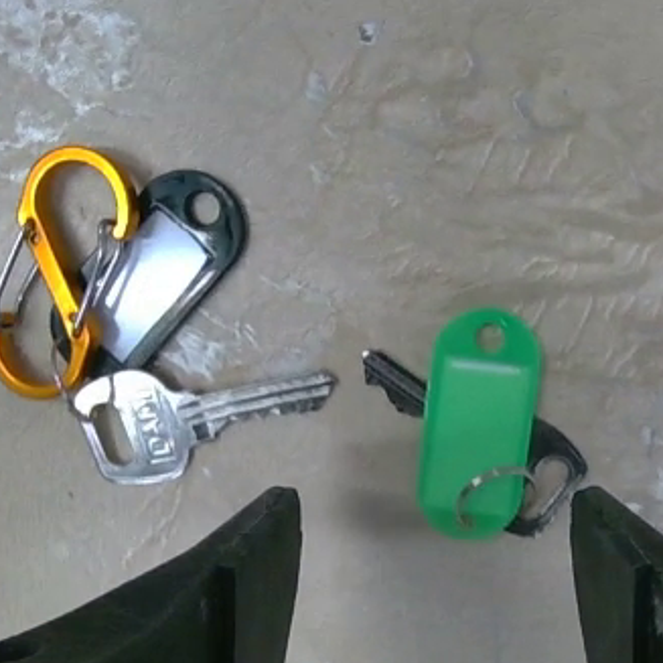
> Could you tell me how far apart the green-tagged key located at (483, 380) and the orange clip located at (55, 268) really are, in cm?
8.6 cm
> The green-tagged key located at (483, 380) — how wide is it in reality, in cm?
2.2 cm
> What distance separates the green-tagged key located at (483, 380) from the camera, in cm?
16.1 cm
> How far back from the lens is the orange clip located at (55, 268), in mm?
154 mm
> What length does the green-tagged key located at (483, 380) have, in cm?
4.8 cm
